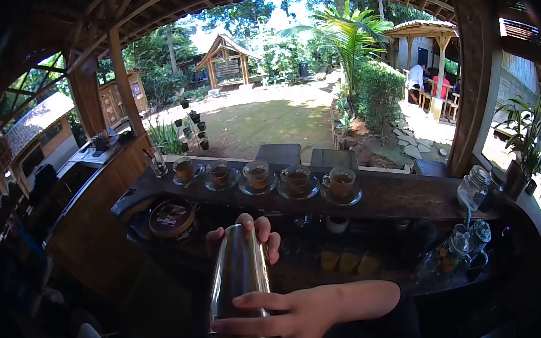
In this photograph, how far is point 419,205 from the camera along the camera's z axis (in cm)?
50.6

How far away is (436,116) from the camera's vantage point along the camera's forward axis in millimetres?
3134

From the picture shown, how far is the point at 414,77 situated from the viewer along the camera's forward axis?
12.205 feet

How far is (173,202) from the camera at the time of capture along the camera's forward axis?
723 mm

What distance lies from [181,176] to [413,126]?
4.16m

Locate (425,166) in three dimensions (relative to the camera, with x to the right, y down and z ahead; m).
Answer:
(1.067, -0.027, 1.035)

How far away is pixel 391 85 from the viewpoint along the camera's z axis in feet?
7.36

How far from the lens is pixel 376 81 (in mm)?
2245

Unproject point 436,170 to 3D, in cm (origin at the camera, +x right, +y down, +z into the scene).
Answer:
(113.2, 0.0, 97.4)

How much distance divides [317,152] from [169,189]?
3.133 feet

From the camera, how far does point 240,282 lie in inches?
7.52

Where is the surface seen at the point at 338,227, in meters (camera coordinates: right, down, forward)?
(0.238, 0.205, 0.638)

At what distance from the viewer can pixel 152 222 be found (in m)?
0.65

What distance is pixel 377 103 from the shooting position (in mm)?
2475
